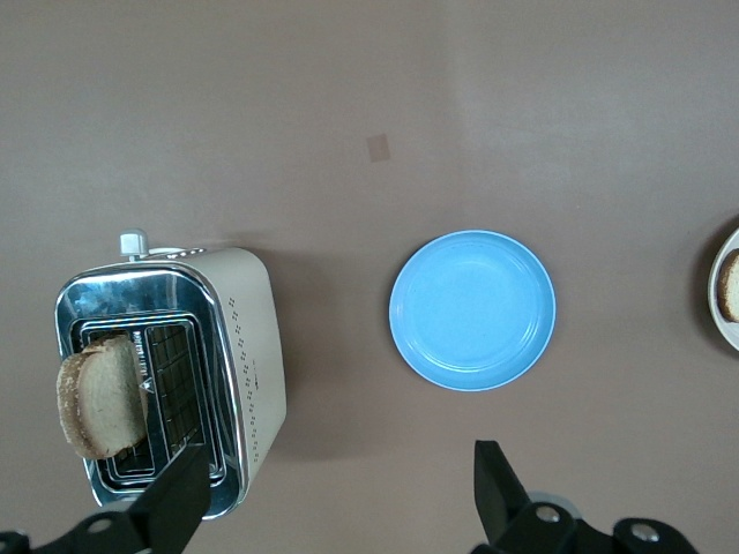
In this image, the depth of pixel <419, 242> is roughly 548 mm.
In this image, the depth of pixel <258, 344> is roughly 468 mm.
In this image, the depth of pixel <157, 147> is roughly 539 mm.
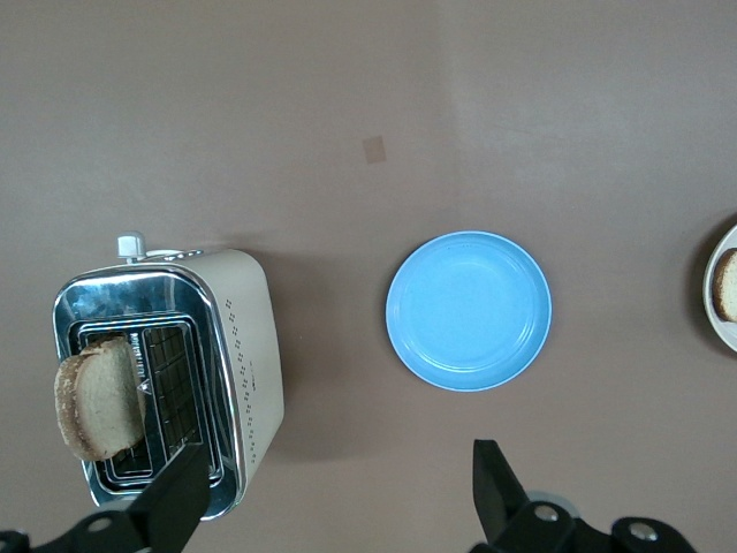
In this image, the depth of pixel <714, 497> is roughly 590 mm.
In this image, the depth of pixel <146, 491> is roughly 118 mm.
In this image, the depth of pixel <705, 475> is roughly 586 mm.
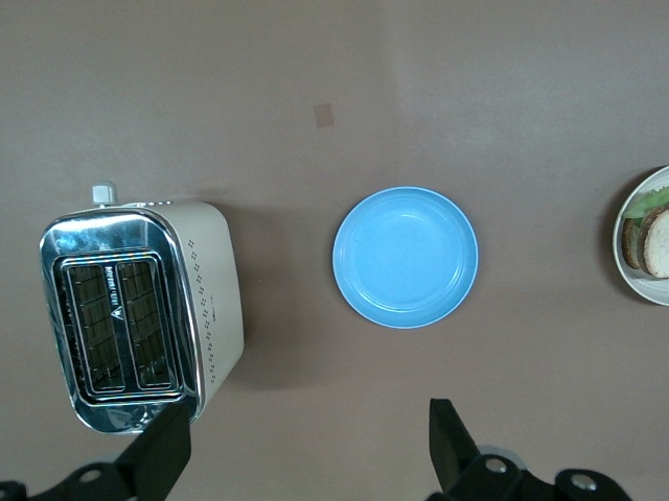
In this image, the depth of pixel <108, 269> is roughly 409 mm.
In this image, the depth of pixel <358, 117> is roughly 549 mm.
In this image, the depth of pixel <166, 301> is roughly 415 mm.
